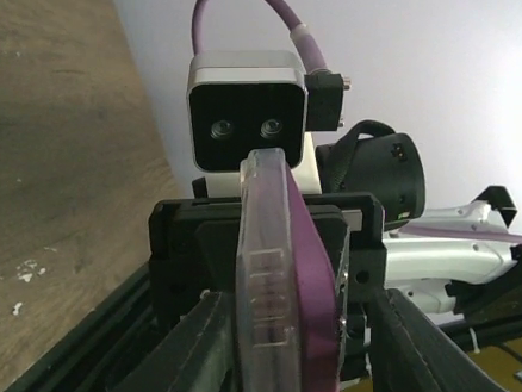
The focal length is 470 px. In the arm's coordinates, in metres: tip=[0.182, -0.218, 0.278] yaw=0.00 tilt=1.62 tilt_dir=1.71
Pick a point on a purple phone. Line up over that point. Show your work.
Purple phone: at (318, 328)
Going straight down, the gripper lands: left of the picture
Offset right in the picture: about -0.006 m, ignoring height (the point only appears right of the landing spot because of the viewpoint)
Offset up in the picture: about -0.012 m
Picture right, in the arm's axes = (cos(yaw), sin(yaw)) = (cos(0.00), sin(0.00)) = (1.000, 0.000)
Picture up, in the arm's axes = (-sin(yaw), cos(yaw)) = (0.000, 1.000)
Move = offset right * picture right + offset up * picture up = -0.006 * (1.000, 0.000) + (-0.012) * (0.000, 1.000) = (-0.006, -0.012) m
New position = tip + move = (0.182, -0.218) + (-0.006, -0.012) = (0.176, -0.230) m
Length of the move = sqrt((-0.006)^2 + (-0.012)^2) = 0.013 m
Lined up before the move (within 0.02 m)? 0.013 < 0.02, so yes
